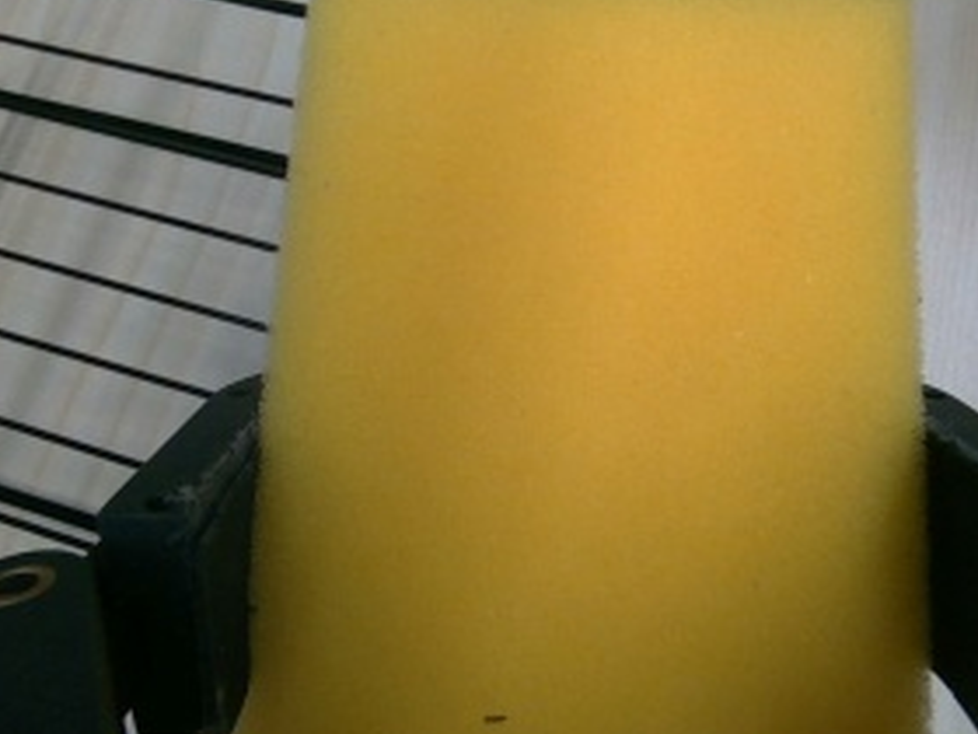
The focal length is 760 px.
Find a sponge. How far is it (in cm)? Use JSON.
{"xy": [588, 382], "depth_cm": 7.7}
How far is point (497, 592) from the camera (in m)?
0.074
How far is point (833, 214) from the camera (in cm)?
8.0
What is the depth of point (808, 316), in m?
0.078
